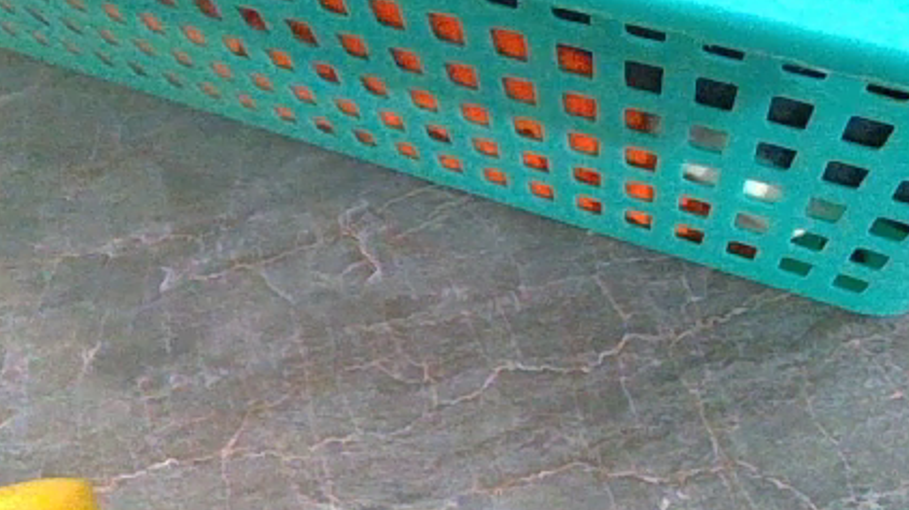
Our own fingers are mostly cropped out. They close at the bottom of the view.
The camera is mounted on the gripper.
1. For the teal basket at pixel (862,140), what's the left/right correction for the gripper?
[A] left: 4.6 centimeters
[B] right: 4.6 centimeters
[B]
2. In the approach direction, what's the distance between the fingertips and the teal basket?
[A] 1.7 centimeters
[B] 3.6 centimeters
[B]
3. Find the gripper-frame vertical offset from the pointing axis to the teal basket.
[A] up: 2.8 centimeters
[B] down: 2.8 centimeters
[A]
